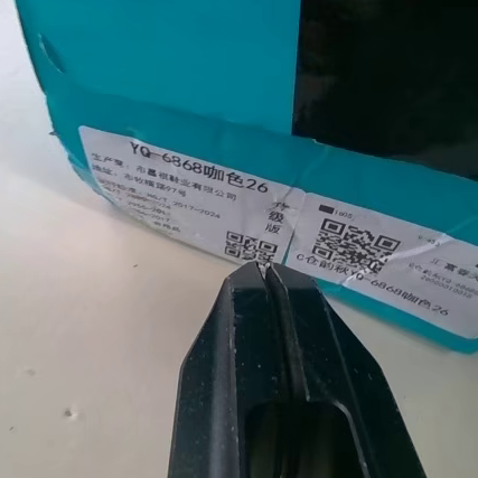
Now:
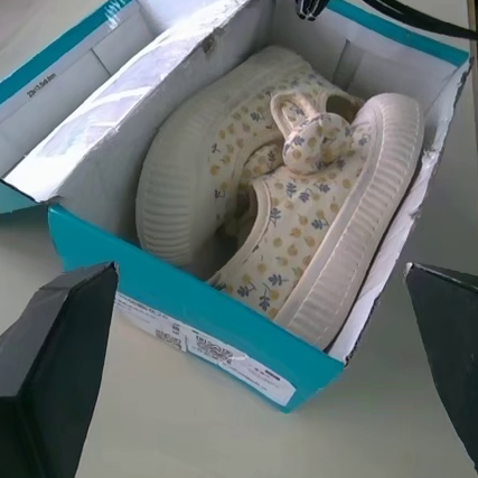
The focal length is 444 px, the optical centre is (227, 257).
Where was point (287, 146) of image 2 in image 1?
out of view
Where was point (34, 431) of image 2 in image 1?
on the gripper
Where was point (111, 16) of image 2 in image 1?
out of view
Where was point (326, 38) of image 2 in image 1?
out of view
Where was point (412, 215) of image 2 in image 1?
out of view
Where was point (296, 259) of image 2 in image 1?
out of view
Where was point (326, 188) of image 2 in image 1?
out of view
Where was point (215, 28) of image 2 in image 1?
out of view
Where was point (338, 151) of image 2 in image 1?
out of view
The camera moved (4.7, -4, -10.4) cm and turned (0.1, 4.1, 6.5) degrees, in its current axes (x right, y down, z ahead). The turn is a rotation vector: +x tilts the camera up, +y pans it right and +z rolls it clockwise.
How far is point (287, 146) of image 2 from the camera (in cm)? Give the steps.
Match in image 1: out of view, so can't triangulate
Estimated depth ≈ 21.3 cm
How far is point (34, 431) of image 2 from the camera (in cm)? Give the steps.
Match in image 1: it moves with the camera, so can't triangulate
Estimated depth ≈ 6.2 cm
